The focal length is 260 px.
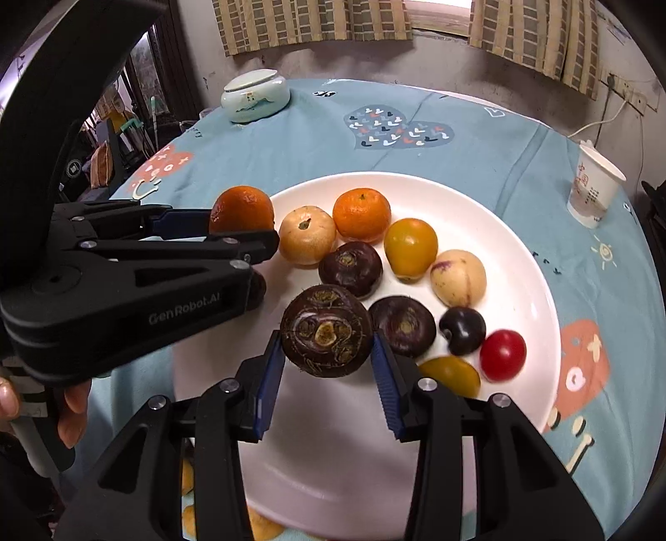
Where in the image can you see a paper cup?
(593, 193)

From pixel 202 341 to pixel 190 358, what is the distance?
0.050 ft

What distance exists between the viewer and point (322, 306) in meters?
0.112

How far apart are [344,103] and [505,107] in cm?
73.2

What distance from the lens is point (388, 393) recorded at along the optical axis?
3.29 inches

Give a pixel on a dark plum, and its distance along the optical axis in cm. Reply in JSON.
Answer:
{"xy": [462, 331], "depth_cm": 13.1}

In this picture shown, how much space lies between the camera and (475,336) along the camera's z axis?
0.128 m

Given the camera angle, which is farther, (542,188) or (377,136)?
(377,136)

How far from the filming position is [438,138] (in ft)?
0.972

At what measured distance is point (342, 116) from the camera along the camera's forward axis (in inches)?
13.70

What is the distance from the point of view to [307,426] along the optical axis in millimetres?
132

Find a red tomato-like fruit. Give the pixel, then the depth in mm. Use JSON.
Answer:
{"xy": [503, 355], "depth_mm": 114}

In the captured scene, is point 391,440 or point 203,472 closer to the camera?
point 203,472

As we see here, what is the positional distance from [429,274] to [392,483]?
0.142 metres

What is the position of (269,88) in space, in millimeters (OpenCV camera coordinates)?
(-108, -329, 362)

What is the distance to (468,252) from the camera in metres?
0.150

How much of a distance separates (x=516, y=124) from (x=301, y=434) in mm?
527

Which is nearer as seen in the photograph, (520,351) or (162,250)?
(162,250)

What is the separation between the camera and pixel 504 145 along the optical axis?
27.6 cm

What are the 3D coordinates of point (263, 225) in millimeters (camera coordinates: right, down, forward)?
(-39, -27, 145)
